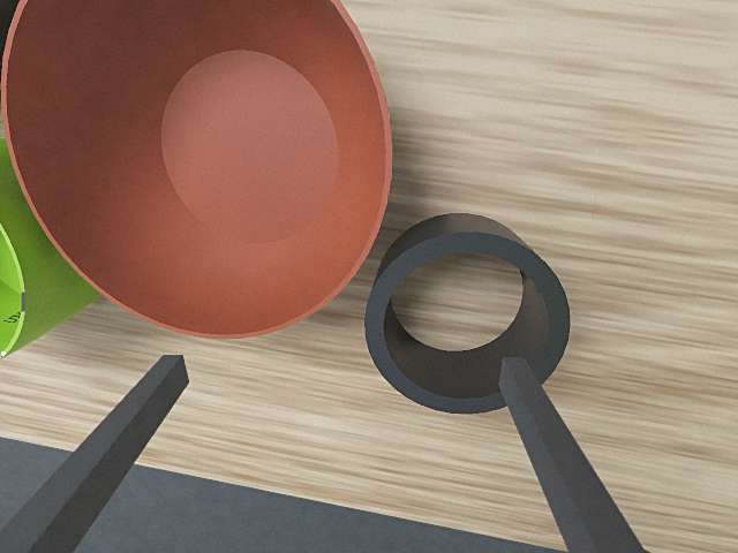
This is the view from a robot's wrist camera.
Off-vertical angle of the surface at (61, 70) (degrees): 15
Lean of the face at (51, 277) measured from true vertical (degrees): 2
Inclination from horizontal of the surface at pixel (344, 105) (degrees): 45
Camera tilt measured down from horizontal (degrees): 70
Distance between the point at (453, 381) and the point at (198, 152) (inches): 7.4
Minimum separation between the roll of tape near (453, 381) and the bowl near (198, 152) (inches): 0.4
